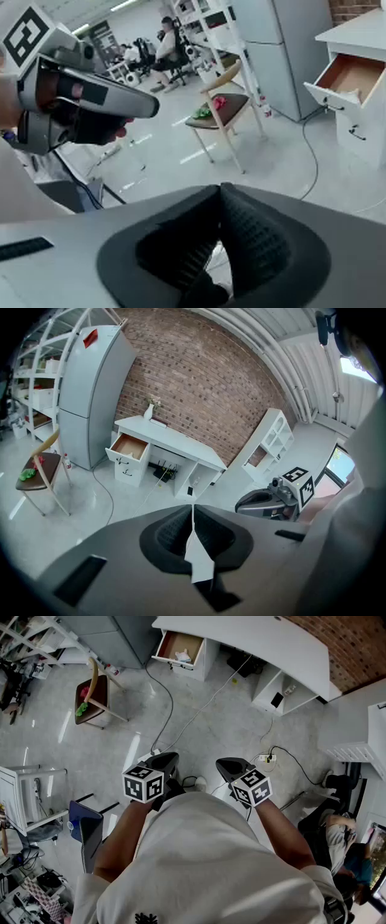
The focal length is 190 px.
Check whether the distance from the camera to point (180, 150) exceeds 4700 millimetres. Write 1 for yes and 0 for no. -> 0
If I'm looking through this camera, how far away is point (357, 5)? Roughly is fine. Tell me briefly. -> It's roughly 764 millimetres from the lens.
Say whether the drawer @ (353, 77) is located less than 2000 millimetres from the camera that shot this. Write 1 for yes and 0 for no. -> 1
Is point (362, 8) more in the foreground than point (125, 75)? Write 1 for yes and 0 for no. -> 1
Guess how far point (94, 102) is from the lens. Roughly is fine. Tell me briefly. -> Roughly 184 millimetres from the viewpoint.
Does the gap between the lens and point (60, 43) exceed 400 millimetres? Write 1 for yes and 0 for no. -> 0
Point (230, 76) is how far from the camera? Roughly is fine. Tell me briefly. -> Maybe 1007 millimetres.
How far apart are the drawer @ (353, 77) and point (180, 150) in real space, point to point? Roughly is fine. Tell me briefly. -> That's roughly 1598 millimetres.
